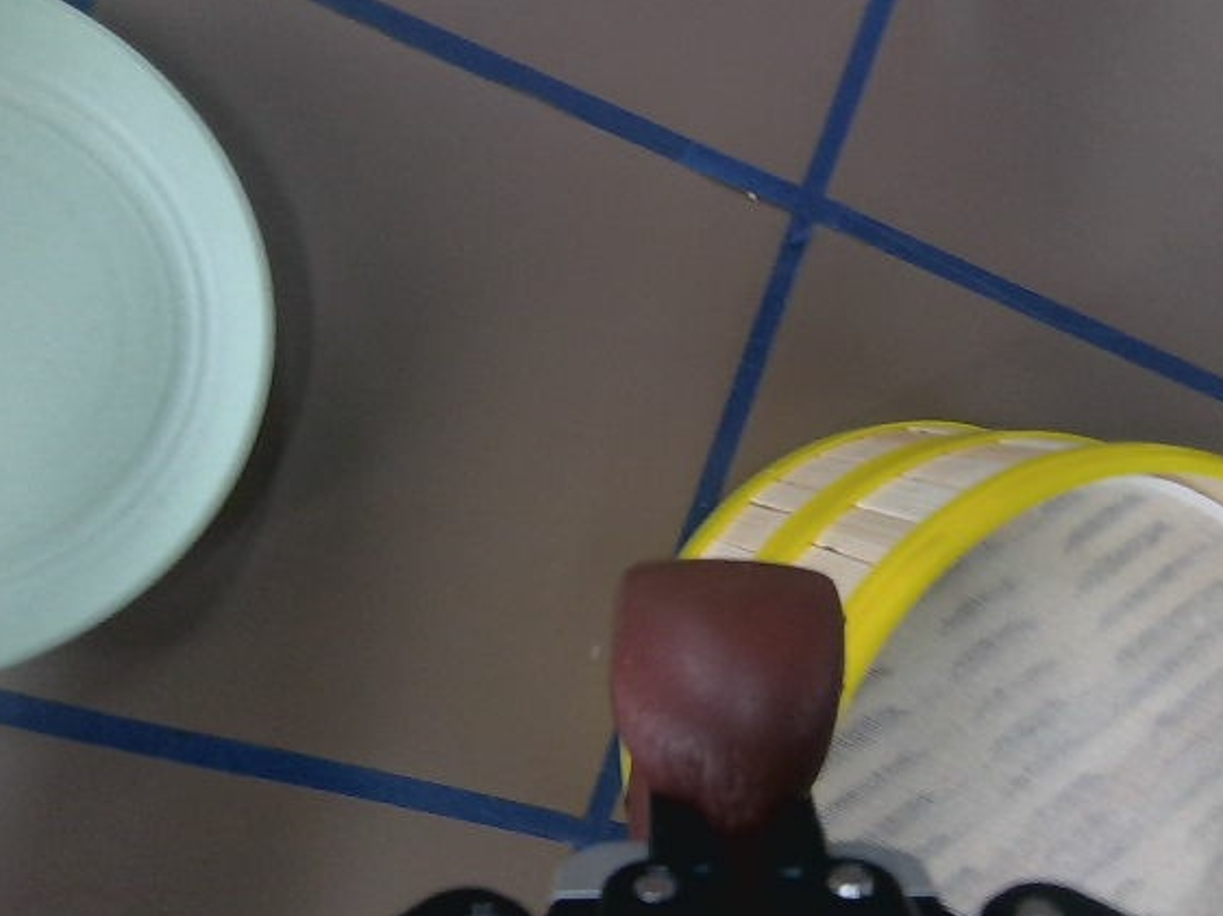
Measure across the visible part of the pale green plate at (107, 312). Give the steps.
Actual span ≈ 16.4 cm
Opposite edges: (107, 31), (107, 614)
Span in pixels = 614 − 31 = 583 px
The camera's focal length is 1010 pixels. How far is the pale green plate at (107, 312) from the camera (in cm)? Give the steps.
Distance from the camera = focal length × actual span ÷ span in pixels = 1010 × 16.4 ÷ 583 = 28.4 cm
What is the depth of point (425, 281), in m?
0.333
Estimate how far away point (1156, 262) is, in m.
0.422
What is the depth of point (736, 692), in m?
0.135
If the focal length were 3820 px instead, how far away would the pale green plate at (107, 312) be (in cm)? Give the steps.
Distance from the camera = focal length × actual span ÷ span in pixels = 3820 × 16.4 ÷ 583 = 107.5 cm
